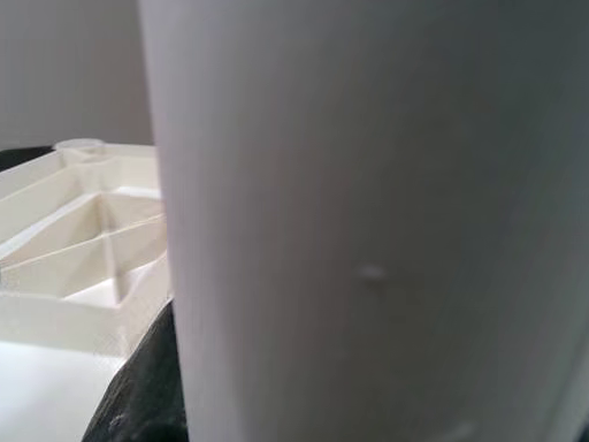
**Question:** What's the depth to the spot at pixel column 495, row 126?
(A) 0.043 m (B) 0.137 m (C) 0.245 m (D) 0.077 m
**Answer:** A

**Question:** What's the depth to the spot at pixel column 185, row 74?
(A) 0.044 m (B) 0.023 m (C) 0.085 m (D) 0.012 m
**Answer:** A

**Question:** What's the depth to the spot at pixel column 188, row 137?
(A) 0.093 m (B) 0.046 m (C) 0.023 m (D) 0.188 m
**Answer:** B

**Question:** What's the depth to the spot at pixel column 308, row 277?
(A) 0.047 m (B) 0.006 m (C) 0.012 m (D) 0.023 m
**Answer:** A

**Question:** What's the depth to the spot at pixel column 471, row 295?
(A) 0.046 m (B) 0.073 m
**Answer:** A

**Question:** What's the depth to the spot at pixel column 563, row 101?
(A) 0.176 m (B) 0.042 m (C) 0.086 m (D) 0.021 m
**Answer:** B

